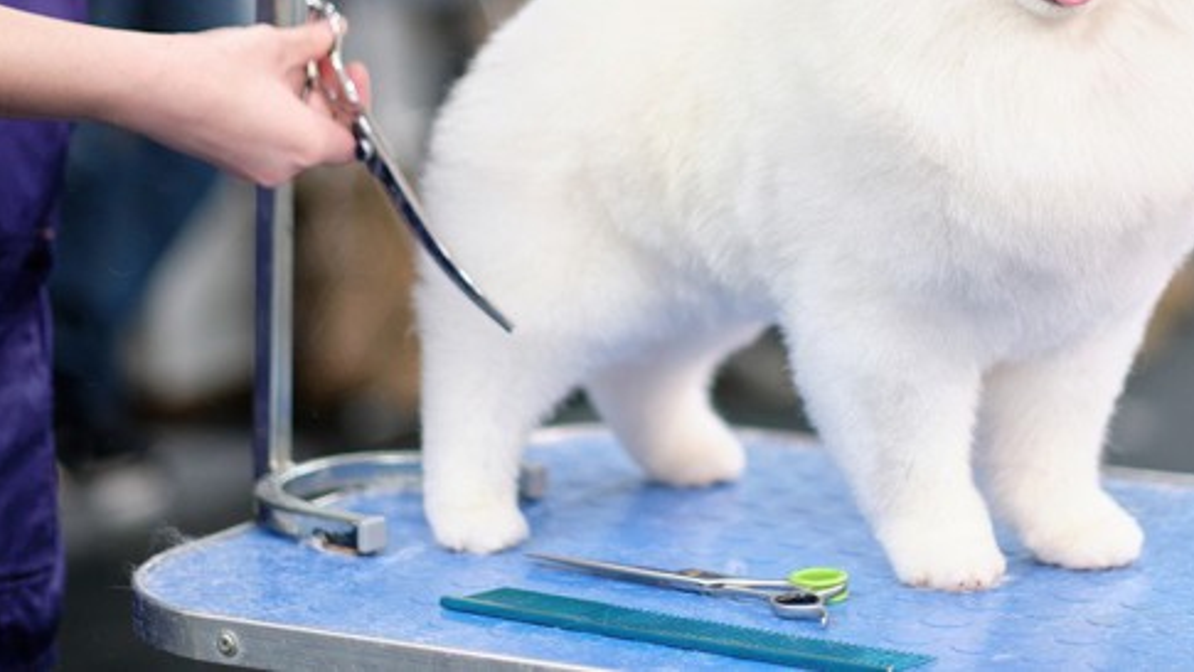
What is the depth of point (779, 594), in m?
2.658
